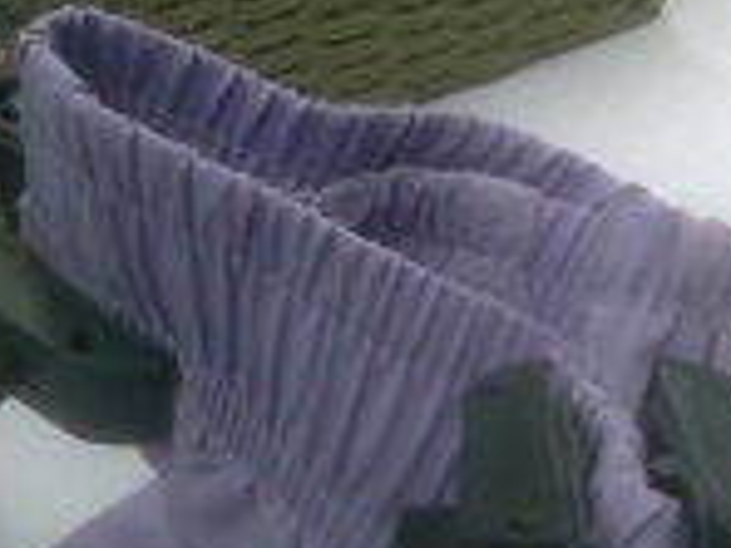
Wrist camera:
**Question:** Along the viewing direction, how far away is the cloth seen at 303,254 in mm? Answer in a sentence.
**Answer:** I'd estimate 101 mm.

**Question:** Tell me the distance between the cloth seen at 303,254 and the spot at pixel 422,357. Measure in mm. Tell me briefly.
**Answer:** 14 mm or so.

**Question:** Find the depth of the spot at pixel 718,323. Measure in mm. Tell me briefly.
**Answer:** Around 109 mm.

